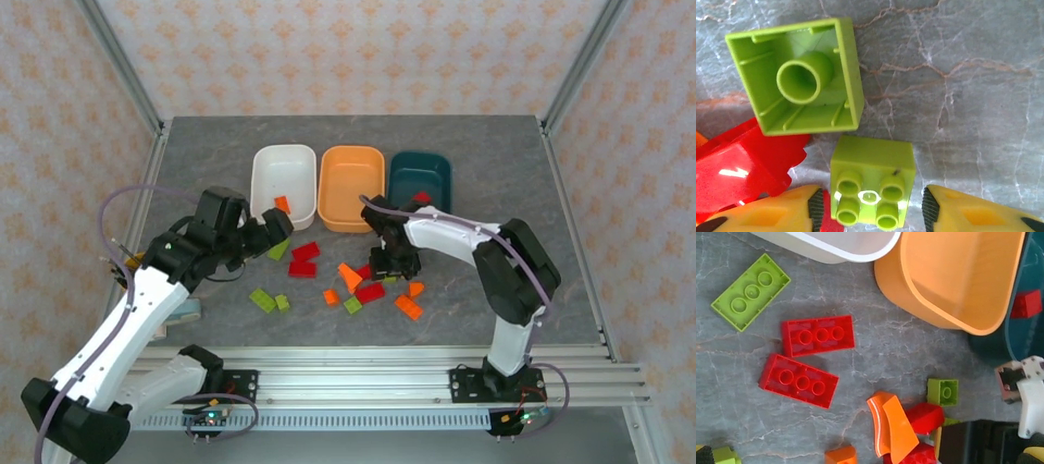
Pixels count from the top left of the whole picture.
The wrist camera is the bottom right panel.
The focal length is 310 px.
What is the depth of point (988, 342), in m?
0.377
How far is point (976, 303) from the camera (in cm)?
37.8
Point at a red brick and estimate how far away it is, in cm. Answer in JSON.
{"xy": [1026, 303], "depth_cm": 42.5}
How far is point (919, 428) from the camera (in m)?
0.332
